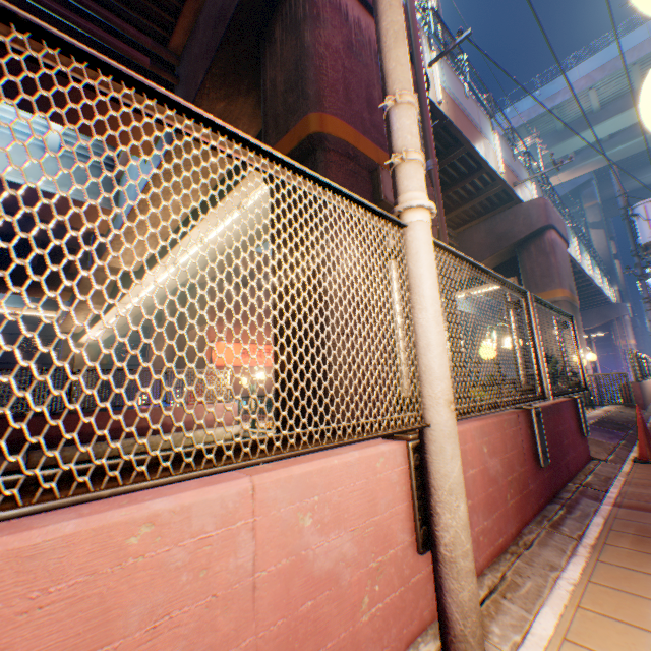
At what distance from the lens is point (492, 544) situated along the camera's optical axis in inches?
95.0

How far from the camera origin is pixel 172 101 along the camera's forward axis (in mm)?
1049

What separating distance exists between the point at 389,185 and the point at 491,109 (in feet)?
40.1

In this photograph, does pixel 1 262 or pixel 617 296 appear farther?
pixel 617 296

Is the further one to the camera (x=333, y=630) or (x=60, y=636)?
(x=333, y=630)

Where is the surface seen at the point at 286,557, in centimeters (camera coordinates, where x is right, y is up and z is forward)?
(-15, -90, 126)

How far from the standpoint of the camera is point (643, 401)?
12.1 m

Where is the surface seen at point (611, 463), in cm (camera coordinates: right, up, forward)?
(431, -207, 490)

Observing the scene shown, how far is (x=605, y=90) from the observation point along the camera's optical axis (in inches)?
1070

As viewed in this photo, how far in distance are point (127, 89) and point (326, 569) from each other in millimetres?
1895

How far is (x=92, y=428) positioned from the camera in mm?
9492

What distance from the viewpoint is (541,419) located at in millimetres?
3504

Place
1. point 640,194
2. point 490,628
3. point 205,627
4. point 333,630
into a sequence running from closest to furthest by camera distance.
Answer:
1. point 205,627
2. point 333,630
3. point 490,628
4. point 640,194

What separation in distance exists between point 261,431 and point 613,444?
30.6ft

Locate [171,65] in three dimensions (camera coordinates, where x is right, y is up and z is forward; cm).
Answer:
(-364, 613, 768)

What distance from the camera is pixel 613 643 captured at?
5.35 feet

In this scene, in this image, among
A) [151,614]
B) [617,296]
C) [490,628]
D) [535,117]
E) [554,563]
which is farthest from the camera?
[617,296]

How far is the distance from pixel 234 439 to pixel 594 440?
7.59 m

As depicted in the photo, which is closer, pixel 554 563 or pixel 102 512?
pixel 102 512

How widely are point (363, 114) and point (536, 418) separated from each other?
4877 mm

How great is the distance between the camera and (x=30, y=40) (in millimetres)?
851

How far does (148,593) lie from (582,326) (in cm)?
4848

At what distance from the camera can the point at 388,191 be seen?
495 centimetres
